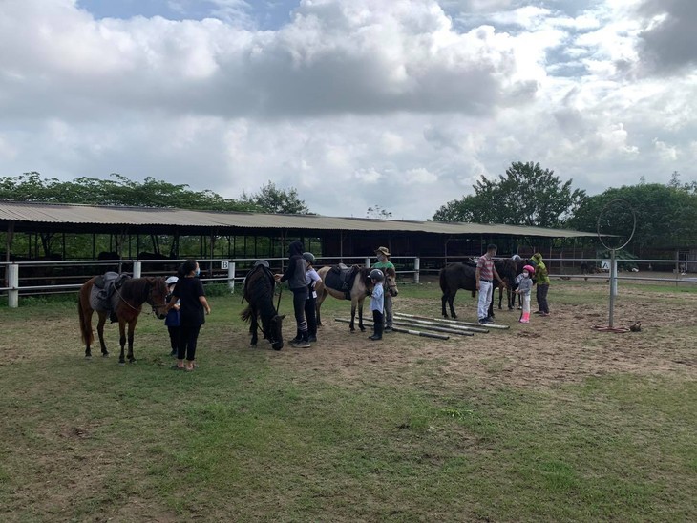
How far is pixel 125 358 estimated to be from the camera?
7.03 metres

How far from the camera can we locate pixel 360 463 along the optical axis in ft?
12.4

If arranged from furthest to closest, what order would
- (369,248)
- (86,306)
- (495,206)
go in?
(495,206) → (369,248) → (86,306)

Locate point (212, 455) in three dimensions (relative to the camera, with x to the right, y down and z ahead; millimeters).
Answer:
(-1070, 1527, 3877)

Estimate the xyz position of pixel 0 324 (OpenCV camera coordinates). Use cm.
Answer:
(-680, 122, 963)

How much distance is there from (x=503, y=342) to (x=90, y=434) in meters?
6.42

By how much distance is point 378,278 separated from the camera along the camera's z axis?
858 centimetres

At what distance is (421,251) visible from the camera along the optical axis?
27859mm

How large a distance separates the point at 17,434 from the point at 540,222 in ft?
146

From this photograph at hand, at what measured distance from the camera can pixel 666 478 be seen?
3.52 m

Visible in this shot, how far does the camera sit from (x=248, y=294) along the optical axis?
7.77 meters

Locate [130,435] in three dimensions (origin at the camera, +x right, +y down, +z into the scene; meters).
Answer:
(-1.91, 1.52, 4.31)

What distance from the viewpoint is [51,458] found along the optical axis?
3.88 metres

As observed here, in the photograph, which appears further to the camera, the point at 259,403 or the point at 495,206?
the point at 495,206

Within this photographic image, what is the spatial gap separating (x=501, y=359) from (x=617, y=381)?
156cm

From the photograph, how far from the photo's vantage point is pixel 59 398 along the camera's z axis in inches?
206

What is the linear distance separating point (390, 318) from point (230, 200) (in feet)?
103

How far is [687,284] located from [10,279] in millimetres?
25593

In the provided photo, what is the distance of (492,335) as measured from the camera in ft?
29.8

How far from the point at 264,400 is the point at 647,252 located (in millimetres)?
37358

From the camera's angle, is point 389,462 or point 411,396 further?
point 411,396

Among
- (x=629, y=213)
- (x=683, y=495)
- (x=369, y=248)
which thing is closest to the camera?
(x=683, y=495)

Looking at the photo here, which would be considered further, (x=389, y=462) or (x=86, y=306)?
(x=86, y=306)
